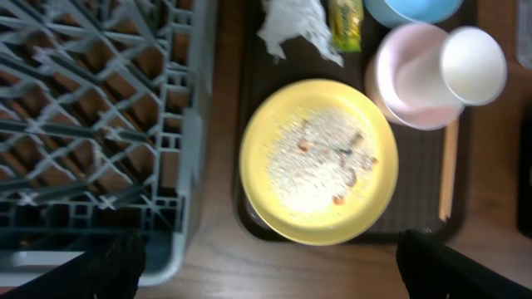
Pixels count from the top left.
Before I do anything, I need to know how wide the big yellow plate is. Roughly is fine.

Approximately 19 cm.

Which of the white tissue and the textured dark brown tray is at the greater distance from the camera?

The textured dark brown tray.

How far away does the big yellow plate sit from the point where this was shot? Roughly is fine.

Approximately 32 cm.

